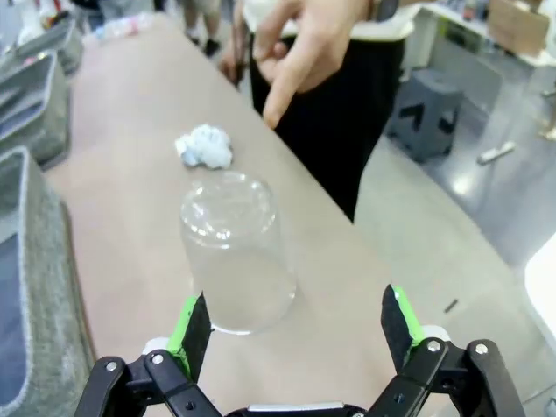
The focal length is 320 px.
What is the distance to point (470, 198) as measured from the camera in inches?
61.88

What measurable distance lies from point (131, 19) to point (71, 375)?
882 mm

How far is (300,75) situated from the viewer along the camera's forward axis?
0.256 meters

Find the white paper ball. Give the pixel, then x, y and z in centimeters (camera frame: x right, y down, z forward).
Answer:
[205, 144], at (-7.9, -7.0, 34.1)

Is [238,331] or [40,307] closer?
[40,307]

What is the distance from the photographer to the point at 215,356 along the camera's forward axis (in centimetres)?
22.2

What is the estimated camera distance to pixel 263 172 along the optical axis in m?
0.353

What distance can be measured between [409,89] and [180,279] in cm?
185.9

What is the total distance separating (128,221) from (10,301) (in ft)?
0.523

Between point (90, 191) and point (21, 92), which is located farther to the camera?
point (21, 92)

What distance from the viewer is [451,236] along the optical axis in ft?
4.636

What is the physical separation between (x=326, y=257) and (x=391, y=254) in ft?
3.883

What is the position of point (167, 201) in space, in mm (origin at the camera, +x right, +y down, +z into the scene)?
(-116, -7, 327)

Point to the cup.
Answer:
(234, 252)

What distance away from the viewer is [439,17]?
1874 mm

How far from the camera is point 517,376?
2.974 ft

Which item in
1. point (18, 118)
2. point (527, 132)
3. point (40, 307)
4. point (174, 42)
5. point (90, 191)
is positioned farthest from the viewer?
point (527, 132)

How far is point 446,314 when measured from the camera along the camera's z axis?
3.774 feet

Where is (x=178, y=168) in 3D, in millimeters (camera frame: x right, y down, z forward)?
(-116, -47, 361)
